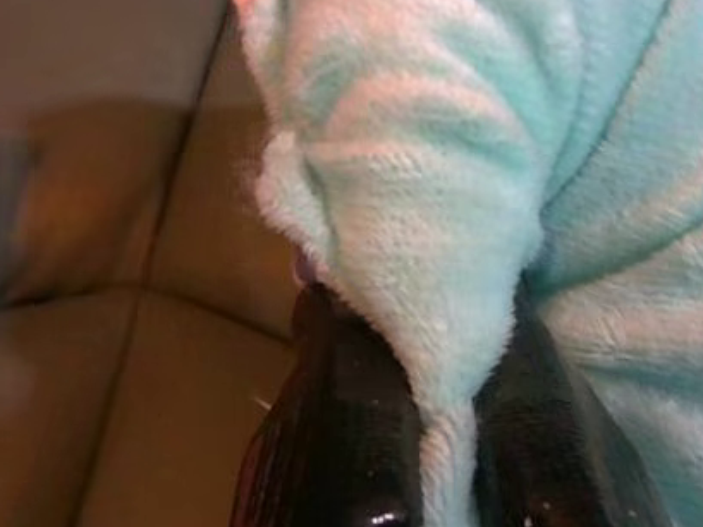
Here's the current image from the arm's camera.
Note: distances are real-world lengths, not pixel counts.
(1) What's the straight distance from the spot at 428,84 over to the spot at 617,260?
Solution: 38 millimeters
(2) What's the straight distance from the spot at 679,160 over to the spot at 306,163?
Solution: 48 millimeters
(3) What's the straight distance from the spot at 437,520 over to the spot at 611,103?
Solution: 56 millimeters
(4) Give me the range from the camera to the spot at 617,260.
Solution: 91 millimeters
